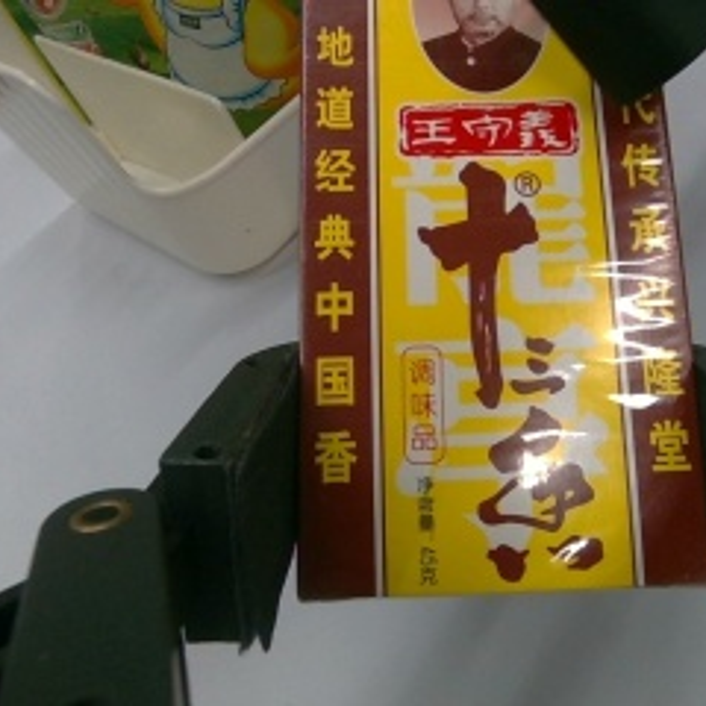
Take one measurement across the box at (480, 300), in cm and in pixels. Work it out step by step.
Actual size ~ 5.1 cm
Opposite edges: (304, 300), (683, 300)
Apparent size = 683 - 304 = 379 px
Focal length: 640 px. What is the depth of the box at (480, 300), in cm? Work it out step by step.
Depth = focal length * actual size / apparent size = 640 * 5.1 / 379 = 8.6 cm
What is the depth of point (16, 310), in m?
0.259
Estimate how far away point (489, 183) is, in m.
0.089
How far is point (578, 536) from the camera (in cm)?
8.2
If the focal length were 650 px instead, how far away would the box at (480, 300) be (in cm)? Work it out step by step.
Depth = focal length * actual size / apparent size = 650 * 5.1 / 379 = 8.7 cm
